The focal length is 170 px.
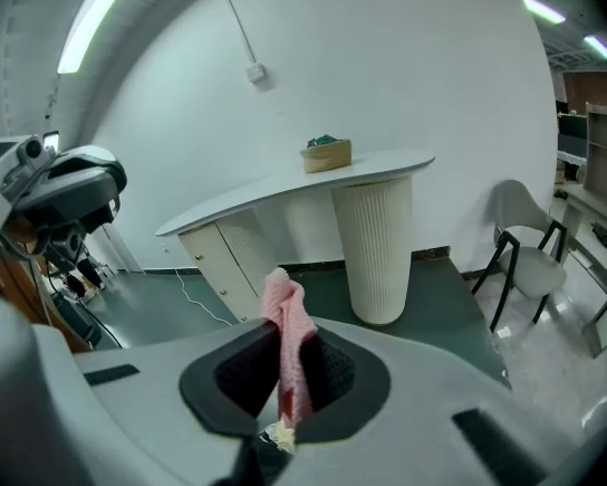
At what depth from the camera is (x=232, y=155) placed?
919 millimetres

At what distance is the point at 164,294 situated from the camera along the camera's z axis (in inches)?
60.05

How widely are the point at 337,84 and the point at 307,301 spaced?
4.116 feet

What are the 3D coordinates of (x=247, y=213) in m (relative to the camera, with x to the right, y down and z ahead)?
(-0.262, -0.135, 0.744)

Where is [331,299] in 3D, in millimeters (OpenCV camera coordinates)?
(183, 361, 1039)

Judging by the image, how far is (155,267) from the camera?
1.93 meters

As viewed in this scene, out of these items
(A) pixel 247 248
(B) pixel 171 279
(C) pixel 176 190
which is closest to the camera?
(A) pixel 247 248

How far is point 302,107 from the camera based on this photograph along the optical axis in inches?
28.43

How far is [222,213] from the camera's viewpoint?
20.41 inches

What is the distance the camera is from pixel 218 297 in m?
1.30

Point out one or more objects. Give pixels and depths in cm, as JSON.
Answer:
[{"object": "small basket", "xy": [327, 155], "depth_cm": 50.4}]

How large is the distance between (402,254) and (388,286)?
0.15 m

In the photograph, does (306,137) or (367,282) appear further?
(306,137)

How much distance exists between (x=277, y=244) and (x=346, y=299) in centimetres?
61.8

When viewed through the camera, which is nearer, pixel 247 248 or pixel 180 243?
pixel 247 248

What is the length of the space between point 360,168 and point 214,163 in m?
0.98

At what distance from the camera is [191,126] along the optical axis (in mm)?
836

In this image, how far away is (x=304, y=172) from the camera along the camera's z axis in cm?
64.9
